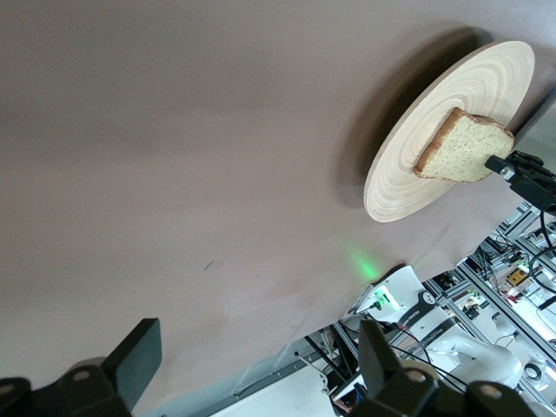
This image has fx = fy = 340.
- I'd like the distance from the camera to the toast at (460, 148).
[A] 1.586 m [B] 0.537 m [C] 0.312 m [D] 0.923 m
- B
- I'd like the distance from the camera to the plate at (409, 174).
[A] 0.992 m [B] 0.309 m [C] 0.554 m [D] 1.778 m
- C
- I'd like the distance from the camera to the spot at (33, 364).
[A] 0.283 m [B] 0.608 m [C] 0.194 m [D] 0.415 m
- D
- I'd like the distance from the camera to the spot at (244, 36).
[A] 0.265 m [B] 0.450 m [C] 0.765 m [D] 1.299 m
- A
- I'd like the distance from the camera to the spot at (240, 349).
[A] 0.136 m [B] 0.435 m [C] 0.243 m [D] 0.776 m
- D
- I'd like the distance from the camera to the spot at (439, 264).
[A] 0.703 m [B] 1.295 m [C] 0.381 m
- B
